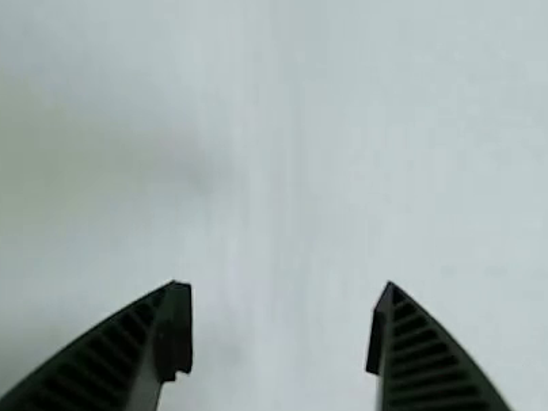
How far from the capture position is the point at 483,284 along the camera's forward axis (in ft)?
0.58

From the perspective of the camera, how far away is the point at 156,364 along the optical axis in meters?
0.11

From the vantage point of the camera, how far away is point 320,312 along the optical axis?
18.0cm

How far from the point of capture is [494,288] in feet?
0.58

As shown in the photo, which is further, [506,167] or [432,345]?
[506,167]

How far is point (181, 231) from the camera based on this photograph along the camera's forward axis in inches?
6.98

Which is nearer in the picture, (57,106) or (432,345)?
(432,345)

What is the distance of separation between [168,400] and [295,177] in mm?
79

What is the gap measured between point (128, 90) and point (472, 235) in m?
0.10

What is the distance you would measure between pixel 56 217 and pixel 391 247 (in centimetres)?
9.8

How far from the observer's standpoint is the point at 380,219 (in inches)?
6.90

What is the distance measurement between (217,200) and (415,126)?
58 millimetres

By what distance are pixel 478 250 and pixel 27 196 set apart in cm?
13.0

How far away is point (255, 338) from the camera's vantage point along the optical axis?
182 mm

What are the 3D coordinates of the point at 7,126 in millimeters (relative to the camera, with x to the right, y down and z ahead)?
(-78, -23, 174)

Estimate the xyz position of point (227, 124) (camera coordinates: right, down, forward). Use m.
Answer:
(-0.013, -0.023, 0.172)

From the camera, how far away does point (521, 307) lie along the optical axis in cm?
17.8

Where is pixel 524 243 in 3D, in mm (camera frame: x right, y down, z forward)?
(68, 10, 175)

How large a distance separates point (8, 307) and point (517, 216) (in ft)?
0.49

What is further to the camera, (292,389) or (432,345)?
(292,389)

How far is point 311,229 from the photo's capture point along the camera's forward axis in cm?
17.6
